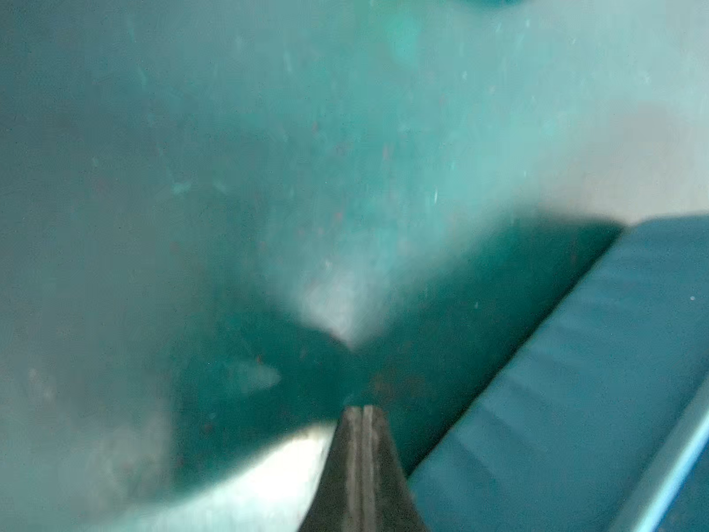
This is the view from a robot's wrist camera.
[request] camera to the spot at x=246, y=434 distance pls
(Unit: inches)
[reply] From the lens, the spot at x=246, y=434 is about 3.9 in away.
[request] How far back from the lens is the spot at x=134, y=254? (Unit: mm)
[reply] The z-distance from the camera to the spot at x=134, y=254 is 82 mm.
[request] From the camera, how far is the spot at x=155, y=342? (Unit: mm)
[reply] Relative to the camera, the spot at x=155, y=342 sits at a depth of 86 mm.
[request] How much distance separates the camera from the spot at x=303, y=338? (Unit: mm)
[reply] The spot at x=303, y=338 sits 101 mm from the camera.
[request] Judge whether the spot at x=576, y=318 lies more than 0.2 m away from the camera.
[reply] No
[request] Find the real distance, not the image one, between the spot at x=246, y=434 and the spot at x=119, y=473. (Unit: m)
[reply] The spot at x=246, y=434 and the spot at x=119, y=473 are 0.033 m apart.
